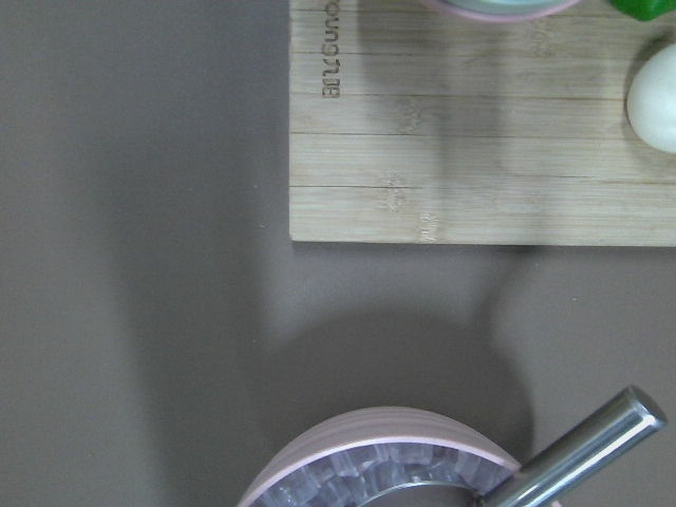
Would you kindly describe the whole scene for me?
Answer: A bamboo board lies on a plain grey surface, with a white rounded object, part of a pink-rimmed dish and a bit of something green along its edges. Nearer the bottom is a pink bowl-like container with a clear, textured inside and a shiny metal handle sticking out over its rim. Soft shadows fall across the grey surface.
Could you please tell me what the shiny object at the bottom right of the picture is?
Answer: A cylindrical metal handle
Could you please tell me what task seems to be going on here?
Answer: It looks like some kind of food preparation or kitchen tabletop task, though the exact step isn't clear.
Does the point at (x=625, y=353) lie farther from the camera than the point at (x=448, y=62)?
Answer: yes
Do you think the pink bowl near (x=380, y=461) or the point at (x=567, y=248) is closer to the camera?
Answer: pink bowl near (x=380, y=461)
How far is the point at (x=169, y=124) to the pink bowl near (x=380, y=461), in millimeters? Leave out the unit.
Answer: 231
